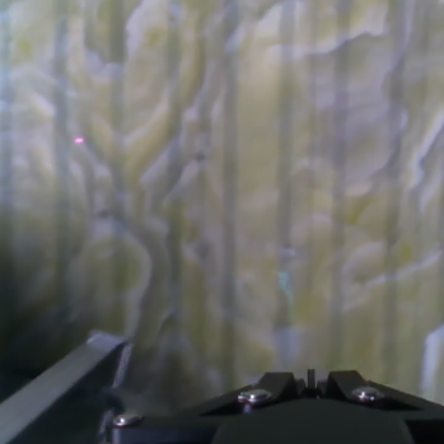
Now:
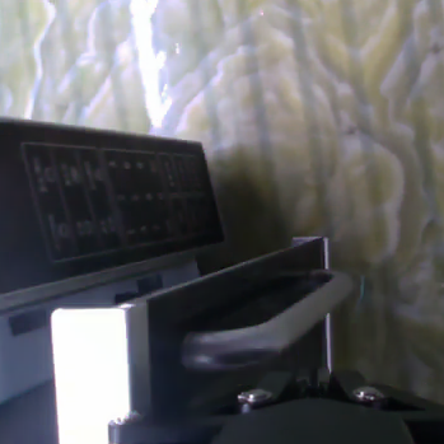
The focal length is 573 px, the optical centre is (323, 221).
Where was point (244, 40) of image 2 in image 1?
[1, 94]
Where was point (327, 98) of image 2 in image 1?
[83, 176]
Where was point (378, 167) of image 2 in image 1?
[126, 255]
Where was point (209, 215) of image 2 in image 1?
out of view
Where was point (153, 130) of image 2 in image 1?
out of view
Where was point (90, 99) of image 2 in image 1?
out of view
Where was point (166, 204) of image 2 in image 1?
out of view
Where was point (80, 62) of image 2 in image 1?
out of view
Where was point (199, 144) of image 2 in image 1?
out of view
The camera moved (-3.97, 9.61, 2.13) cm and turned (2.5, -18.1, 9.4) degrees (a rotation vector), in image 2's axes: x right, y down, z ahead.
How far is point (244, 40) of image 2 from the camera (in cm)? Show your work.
Same point in image 1: (1, 94)
Lens distortion: small
Corrected for the turn = (1, 94) rotated by (-2.5, 18.1, -9.4) degrees = (198, 167)
Shift in y = 167 − 40 = 127 px
Pixels from centre = 167 − 221 = -54 px
Depth = (focal length × move down − pixels from centre × move ahead) ÷ shift = (573 × 9.61 − (-54) × 2.13) ÷ 127 = (5506.53 − (-115.02)) ÷ 127 = 5621.55 ÷ 127 = 44.3 cm
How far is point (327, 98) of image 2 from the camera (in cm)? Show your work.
Same point in image 1: (83, 176)
Lens distortion: small
Corrected for the turn = (83, 176) rotated by (-2.5, 18.1, -9.4) degrees = (274, 226)
Shift in y = 226 − 98 = 128 px
Pixels from centre = 226 − 221 = 5 px
Depth = (focal length × move down − pixels from centre × move ahead) ÷ shift = (573 × 9.61 − 5 × 2.13) ÷ 128 = (5506.53 − 10.65) ÷ 128 = 5495.88 ÷ 128 = 42.9 cm
